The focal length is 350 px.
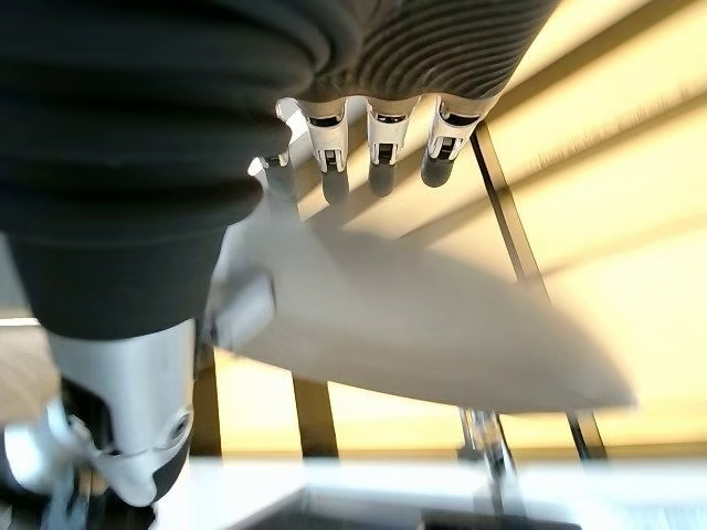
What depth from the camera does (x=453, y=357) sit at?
174 millimetres

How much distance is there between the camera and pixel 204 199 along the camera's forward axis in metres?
0.062

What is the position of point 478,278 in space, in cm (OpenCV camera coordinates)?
(7.4, -0.2, 18.3)

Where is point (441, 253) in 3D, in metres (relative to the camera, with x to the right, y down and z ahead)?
(0.056, -0.015, 0.187)

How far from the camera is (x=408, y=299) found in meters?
0.178

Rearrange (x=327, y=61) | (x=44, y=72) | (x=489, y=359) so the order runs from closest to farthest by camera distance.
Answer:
(x=44, y=72), (x=327, y=61), (x=489, y=359)

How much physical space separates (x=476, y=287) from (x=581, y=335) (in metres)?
0.058

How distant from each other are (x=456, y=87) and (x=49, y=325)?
0.107 m

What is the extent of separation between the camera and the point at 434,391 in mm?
173

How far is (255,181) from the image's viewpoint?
0.072 m

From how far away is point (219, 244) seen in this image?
0.250ft

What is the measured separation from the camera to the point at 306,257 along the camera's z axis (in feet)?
0.595

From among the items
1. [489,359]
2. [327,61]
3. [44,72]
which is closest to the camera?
[44,72]

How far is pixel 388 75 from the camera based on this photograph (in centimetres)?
8.0

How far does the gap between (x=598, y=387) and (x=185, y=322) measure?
0.184 meters

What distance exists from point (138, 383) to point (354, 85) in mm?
87

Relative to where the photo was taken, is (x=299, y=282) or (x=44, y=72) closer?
(x=44, y=72)

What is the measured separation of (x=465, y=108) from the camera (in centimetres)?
10.9

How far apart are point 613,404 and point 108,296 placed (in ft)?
0.676

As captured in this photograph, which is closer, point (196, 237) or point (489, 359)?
point (196, 237)

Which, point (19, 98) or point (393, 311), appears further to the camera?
point (393, 311)

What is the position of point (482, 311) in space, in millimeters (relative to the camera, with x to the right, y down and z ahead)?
(74, 15, 177)

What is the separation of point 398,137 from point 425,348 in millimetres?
101
